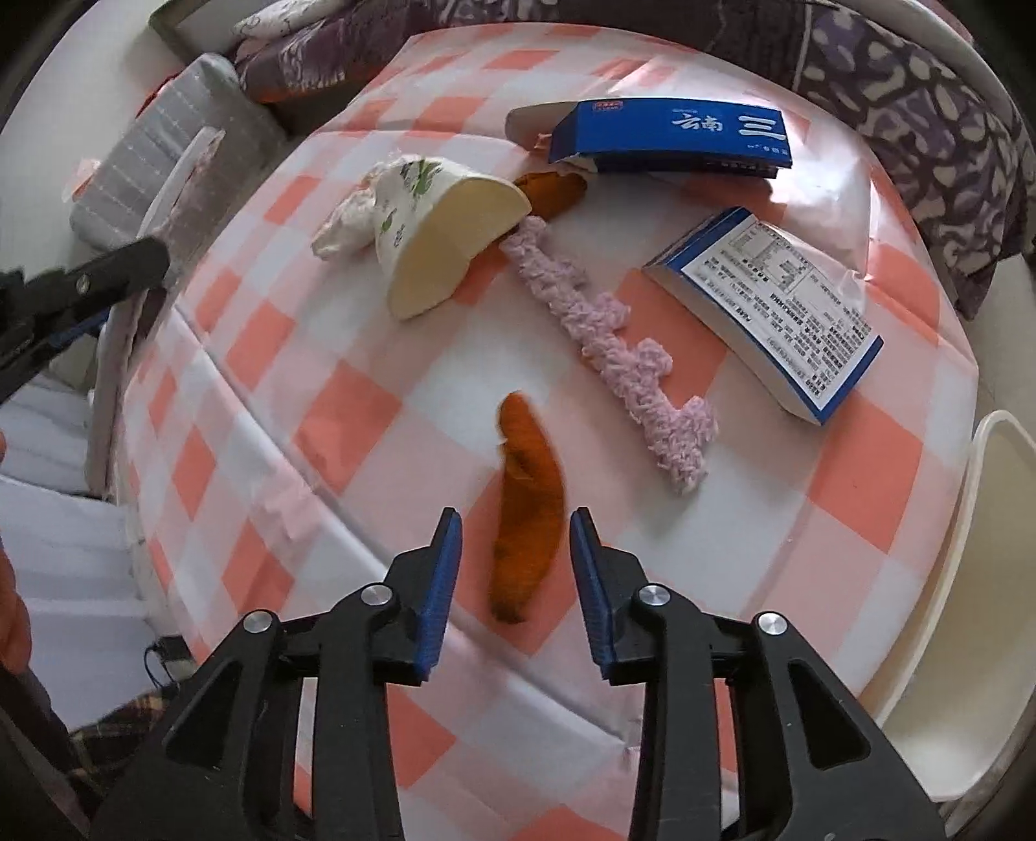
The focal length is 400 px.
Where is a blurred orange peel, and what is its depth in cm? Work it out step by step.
Position in the image: (525, 466)
Edge pixels: (523, 621), (535, 414)
Size in pixels = √((535 - 523)² + (621 - 414)²) = 207 px
Real size ≈ 8.4 cm
Distance = focal length × real size / size in pixels = 400 × 8.4 / 207 = 16.2 cm
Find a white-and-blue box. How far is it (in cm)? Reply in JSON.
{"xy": [771, 305], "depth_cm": 13.2}
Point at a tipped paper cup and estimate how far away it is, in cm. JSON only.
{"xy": [441, 227], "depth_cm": 15.7}
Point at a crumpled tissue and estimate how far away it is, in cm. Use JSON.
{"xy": [344, 220], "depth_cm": 20.3}
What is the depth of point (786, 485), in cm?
13.0
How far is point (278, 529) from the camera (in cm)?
18.5
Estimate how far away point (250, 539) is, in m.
0.189
